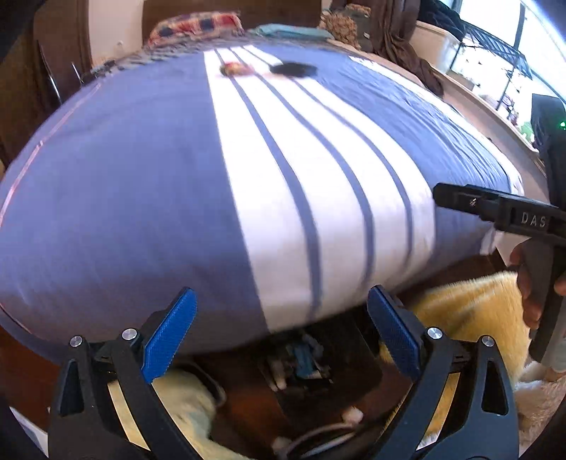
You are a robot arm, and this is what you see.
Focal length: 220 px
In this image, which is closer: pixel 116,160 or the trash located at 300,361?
pixel 116,160
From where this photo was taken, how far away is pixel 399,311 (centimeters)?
8.0
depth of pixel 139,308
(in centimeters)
12.8
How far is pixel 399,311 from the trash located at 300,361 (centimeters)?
49.4
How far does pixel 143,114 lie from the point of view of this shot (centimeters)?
23.7
